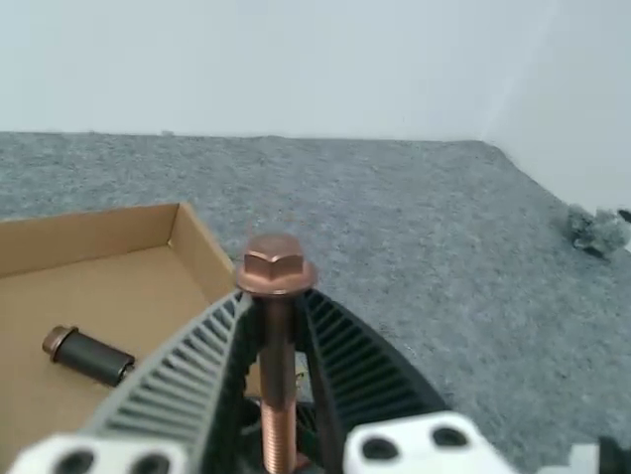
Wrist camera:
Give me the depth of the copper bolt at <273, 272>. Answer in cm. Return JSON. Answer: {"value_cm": 10.5}
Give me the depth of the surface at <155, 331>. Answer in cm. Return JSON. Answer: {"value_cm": 27.3}
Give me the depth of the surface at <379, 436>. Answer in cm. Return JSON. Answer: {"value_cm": 7.1}
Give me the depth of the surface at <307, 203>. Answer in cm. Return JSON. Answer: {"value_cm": 44.2}
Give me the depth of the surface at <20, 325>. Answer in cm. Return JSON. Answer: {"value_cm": 24.8}
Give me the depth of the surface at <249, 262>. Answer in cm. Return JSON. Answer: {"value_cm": 10.7}
